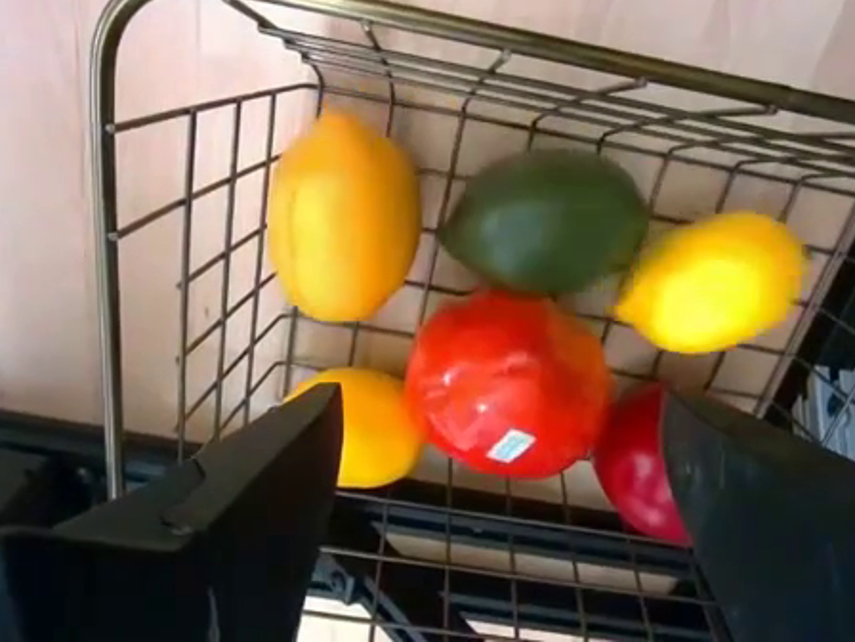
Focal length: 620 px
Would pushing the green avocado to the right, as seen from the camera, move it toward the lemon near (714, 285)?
Yes.
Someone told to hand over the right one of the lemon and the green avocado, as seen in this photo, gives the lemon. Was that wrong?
No.
